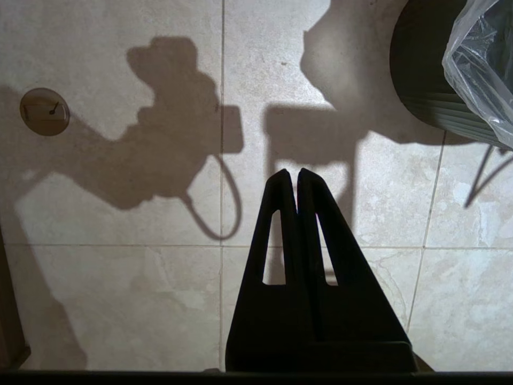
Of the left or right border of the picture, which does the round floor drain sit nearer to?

Left.

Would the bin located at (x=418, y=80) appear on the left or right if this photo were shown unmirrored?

Right.

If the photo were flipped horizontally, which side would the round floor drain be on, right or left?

Right.

